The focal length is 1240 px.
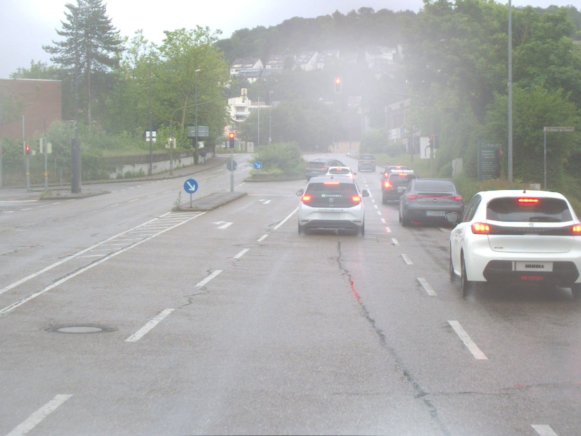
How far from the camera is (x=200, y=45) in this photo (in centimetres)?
4794

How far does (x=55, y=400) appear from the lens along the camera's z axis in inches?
339

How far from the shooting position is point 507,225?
1575 centimetres

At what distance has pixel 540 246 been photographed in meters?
15.7

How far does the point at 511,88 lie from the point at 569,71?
10.2 feet

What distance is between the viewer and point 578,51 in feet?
189

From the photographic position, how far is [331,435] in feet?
24.7

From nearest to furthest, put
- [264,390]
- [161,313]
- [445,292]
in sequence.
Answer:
1. [264,390]
2. [161,313]
3. [445,292]

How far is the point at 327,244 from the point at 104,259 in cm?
659

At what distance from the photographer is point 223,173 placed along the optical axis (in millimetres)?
48303

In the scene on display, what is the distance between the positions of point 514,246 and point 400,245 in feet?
38.3

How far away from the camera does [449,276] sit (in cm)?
1937

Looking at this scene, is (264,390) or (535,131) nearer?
(264,390)

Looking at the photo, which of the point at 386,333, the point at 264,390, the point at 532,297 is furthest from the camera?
the point at 532,297

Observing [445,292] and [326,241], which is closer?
[445,292]

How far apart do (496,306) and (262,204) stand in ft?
109

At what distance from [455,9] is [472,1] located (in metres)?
0.92

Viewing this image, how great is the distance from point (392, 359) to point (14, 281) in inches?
340

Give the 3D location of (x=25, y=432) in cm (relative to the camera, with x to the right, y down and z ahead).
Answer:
(-161, 130, 755)

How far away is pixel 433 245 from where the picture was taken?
27.4 m

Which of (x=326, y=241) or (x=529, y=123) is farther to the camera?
(x=529, y=123)

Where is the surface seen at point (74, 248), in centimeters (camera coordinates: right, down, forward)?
(-426, 59, 2455)

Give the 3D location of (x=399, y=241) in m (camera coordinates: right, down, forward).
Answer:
(2.52, 0.53, 28.81)
